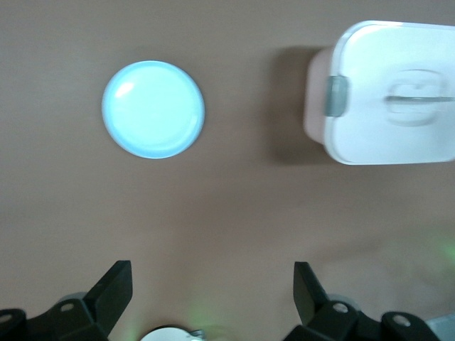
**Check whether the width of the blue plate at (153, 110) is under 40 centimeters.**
Yep.

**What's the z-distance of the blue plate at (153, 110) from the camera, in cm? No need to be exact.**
54 centimeters.

